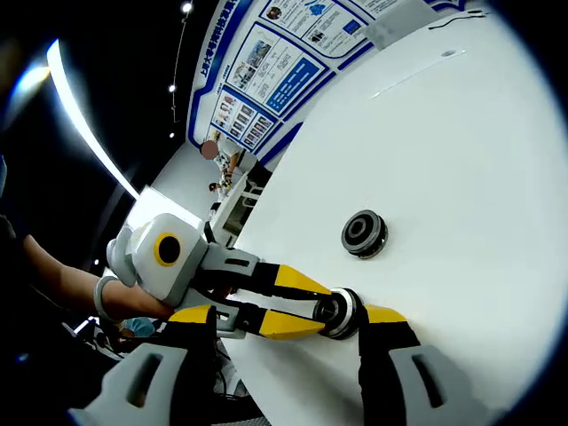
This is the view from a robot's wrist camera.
A string stretched from the spot at (389,263) to the spot at (357,161) would measure 0.172 meters.
A string stretched from the wheel at pixel (364,232) to the spot at (309,153) would measure 0.374 meters.
A string stretched from the spot at (276,233) to the spot at (345,165) would measure 0.175 meters.
A string stretched from the spot at (277,271) to the spot at (314,166) would measure 0.288 meters.
The photo places the wheel at pixel (364,232) at a depth of 0.146 meters.
Of the spot at (389,263) and the spot at (276,233), the more distant from the viewpoint is the spot at (276,233).
Seen from the camera, the spot at (357,161) lies at a depth of 0.253 meters.
